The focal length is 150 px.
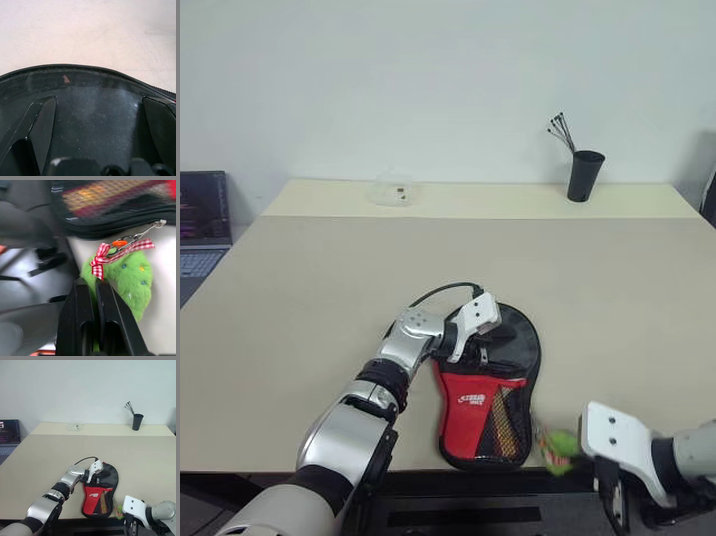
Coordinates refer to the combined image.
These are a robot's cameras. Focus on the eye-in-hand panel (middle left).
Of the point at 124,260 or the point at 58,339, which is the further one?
the point at 124,260

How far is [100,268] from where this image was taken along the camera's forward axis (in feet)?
0.316

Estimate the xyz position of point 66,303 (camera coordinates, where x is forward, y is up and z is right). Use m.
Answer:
(0.069, -0.017, -0.011)

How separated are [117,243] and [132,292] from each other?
0.125 ft

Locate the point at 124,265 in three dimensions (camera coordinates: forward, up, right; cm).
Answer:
(10.6, 0.1, 2.6)

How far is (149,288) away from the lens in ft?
0.337

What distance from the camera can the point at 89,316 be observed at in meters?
0.063

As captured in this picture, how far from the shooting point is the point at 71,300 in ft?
0.231

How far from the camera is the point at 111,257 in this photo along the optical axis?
10.4 cm

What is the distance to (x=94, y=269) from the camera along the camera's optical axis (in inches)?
3.78

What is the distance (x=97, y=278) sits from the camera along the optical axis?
92mm

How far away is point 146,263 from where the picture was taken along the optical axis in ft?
0.350

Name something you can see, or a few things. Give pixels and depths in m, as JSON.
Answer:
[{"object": "green plush charm", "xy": [126, 278], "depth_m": 0.104}]

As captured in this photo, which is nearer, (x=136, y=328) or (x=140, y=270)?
(x=136, y=328)

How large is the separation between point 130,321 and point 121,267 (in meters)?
0.049
